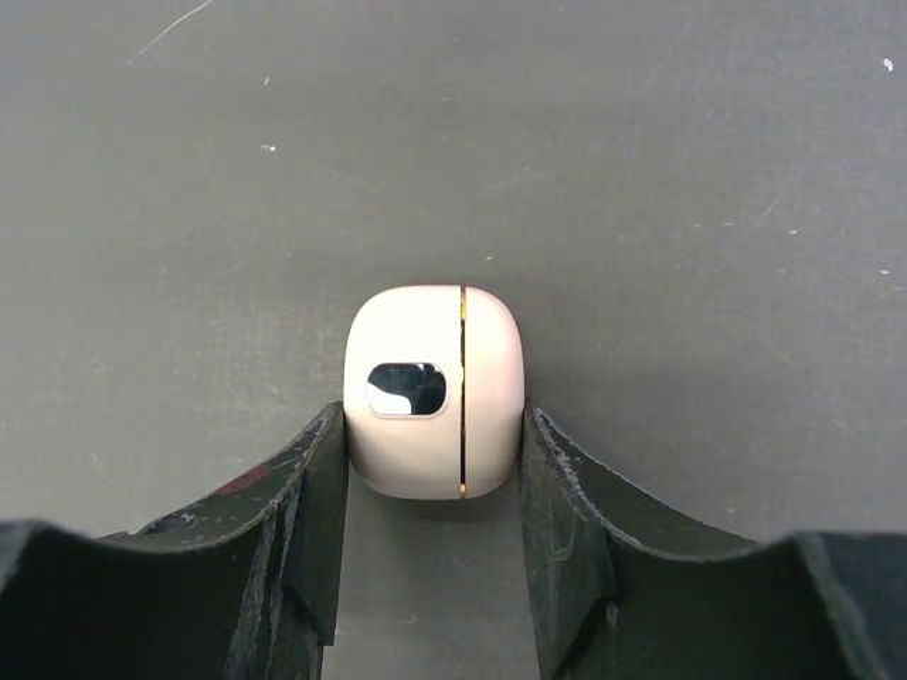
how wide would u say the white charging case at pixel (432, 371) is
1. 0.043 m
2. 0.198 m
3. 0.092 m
1

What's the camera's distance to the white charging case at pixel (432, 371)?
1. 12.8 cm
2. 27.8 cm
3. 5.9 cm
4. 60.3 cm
1

